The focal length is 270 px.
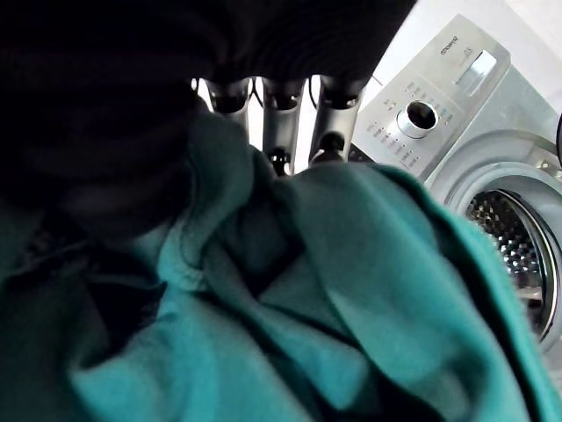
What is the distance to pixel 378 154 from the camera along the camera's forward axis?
32.2cm

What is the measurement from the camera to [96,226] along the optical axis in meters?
0.07

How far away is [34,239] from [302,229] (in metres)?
0.06

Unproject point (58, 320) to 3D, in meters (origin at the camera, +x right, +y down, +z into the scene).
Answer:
(-0.055, 0.024, 0.070)

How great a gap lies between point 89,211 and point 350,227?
0.06 m

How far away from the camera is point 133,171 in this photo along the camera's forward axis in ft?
0.21

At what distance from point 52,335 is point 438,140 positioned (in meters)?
0.41

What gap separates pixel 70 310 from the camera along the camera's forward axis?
7.3cm

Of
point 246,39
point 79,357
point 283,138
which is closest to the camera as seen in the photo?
point 246,39

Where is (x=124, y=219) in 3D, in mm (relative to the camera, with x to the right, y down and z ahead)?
(-39, -2, 71)

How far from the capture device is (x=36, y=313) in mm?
67

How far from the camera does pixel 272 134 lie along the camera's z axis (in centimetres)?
11.4

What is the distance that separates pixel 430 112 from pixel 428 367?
364 millimetres

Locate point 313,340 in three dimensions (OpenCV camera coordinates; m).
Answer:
(0.009, 0.027, 0.066)

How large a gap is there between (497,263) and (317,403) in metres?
0.06

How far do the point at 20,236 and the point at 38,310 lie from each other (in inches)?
0.78

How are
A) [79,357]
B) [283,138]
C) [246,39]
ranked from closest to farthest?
[246,39]
[79,357]
[283,138]

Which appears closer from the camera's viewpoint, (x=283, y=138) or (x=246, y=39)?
(x=246, y=39)

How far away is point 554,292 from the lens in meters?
0.47

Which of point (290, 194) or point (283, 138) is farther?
point (283, 138)

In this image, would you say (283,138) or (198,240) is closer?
(198,240)

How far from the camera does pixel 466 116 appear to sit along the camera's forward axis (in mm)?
365

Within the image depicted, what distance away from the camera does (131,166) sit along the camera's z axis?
2.45 inches
